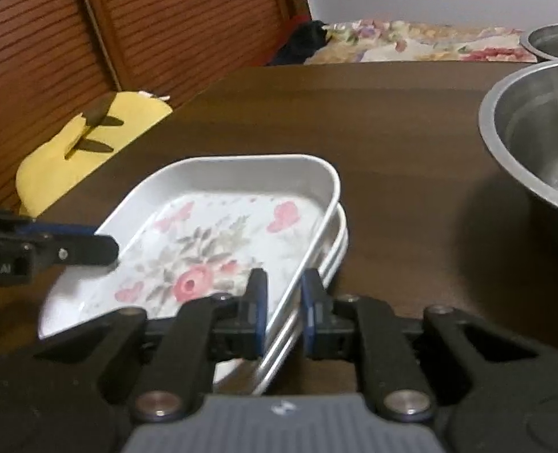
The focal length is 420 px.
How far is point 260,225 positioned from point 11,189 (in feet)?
2.591

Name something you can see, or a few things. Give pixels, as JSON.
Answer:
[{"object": "similar white plate", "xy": [334, 262]}]

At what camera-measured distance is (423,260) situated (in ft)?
0.689

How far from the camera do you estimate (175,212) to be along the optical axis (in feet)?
0.768

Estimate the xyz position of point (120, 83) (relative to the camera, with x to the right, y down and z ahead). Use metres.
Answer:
(-0.372, -0.326, 0.896)

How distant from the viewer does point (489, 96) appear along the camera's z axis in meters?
0.200

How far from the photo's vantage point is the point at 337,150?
0.318 m

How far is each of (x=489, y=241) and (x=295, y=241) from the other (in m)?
0.105

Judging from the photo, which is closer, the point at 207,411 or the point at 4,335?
the point at 207,411

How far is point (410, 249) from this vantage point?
0.219 m

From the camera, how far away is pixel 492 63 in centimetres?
37.1

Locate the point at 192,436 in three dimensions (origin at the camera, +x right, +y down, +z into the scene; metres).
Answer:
(-0.012, 0.030, 0.055)

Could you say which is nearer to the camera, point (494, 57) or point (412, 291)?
point (412, 291)

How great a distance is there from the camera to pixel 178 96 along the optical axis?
1058mm

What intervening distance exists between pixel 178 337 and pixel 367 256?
0.511ft

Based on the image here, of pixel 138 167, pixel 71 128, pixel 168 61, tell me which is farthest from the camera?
pixel 168 61

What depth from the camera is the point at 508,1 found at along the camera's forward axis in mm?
1640

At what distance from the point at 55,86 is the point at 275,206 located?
32.23 inches
